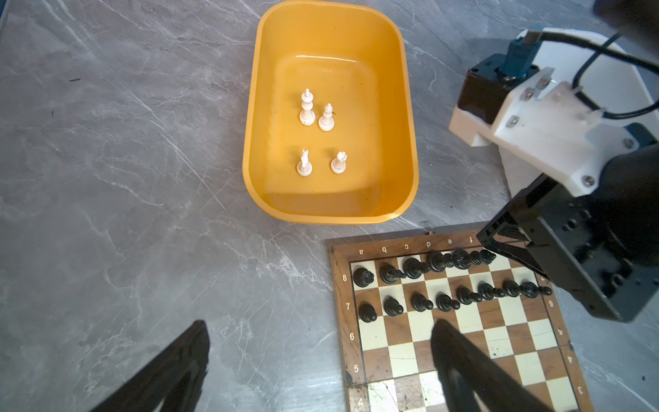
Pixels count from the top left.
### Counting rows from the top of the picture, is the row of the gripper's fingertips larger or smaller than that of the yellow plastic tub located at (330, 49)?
Larger

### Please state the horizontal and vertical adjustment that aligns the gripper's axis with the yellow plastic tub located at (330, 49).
2 cm right, then 12 cm up

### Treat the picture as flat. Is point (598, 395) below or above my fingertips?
Below

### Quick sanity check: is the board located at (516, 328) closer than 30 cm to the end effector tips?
Yes

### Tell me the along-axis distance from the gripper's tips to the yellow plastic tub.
30 cm

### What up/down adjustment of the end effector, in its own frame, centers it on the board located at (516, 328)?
13 cm down

